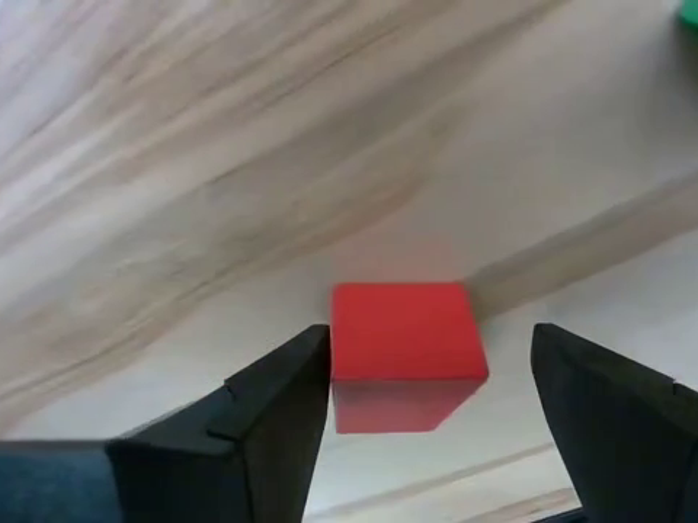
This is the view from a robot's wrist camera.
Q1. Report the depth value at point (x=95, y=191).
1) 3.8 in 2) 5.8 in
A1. 1)

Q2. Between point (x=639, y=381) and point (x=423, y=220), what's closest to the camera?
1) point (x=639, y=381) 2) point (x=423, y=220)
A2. 1)

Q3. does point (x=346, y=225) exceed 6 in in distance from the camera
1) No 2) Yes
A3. 1)

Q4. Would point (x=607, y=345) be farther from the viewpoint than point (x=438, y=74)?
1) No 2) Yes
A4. 2)

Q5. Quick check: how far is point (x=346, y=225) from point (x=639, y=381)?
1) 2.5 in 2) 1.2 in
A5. 1)

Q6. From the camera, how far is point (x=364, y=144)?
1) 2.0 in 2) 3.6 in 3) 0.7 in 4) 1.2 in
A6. 2)

